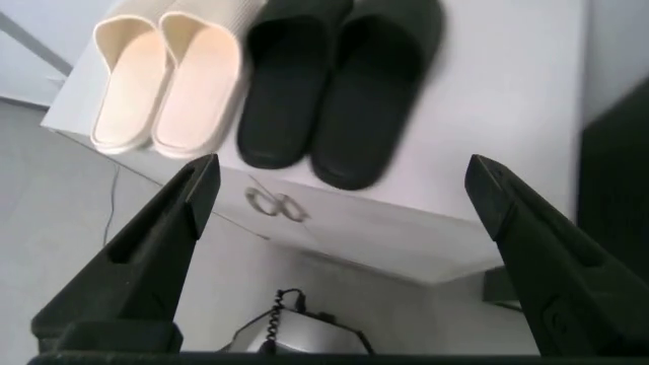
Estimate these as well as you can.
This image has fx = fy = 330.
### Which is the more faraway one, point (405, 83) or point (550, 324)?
point (405, 83)

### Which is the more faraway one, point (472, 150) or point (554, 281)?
point (472, 150)

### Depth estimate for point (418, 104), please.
~0.329 m

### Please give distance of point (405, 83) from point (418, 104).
~0.027 m

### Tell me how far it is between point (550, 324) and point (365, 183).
~0.230 m

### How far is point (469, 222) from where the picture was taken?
~0.292 m

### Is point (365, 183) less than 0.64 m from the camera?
yes

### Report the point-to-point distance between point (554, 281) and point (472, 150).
~0.240 m

